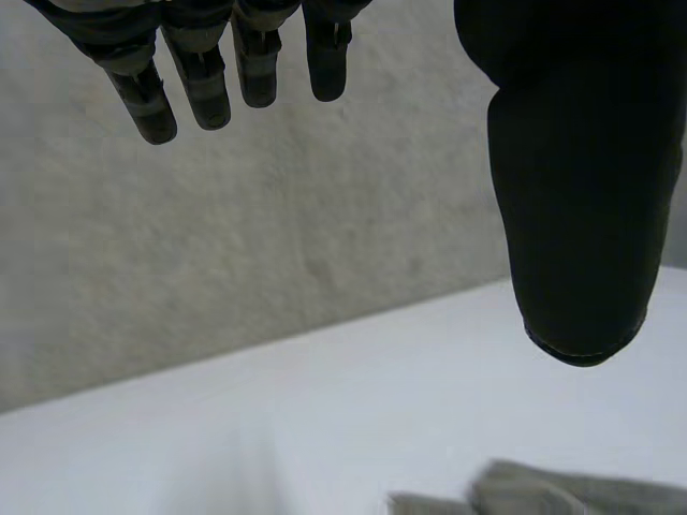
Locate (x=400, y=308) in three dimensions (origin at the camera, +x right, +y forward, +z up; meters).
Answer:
(0.103, 0.770, -0.087)

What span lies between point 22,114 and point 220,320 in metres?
0.385

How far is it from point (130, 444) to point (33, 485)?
0.294ft

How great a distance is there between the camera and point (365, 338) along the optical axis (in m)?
0.670

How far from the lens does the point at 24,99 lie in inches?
21.40

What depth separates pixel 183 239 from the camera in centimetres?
63.5

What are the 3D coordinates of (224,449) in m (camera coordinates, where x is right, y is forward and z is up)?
(-0.125, 0.436, -0.196)

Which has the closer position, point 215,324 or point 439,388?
point 439,388

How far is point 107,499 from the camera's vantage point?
38.7cm

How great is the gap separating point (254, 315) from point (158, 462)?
0.950 ft

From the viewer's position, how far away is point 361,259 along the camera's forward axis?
0.737 metres

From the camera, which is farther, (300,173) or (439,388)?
(300,173)

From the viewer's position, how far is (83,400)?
594 mm

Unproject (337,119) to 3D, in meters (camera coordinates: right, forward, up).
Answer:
(-0.011, 0.685, 0.230)

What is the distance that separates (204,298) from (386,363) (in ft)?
0.982

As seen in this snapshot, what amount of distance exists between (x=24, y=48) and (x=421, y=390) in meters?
0.661

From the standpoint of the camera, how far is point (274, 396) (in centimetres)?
53.0

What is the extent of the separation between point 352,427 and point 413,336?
0.247m

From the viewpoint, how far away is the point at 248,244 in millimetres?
669

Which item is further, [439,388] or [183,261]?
[183,261]

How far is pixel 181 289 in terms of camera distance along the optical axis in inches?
25.40
